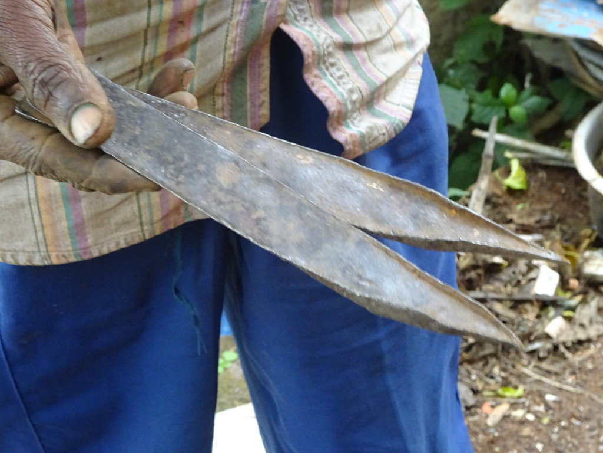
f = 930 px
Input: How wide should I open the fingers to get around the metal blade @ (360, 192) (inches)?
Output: 1.2in.
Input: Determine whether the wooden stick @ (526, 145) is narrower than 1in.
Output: Yes.
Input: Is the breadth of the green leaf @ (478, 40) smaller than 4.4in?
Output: Yes.
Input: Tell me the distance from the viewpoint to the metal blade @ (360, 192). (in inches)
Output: 19.9in.
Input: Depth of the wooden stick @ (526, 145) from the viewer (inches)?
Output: 44.9in.
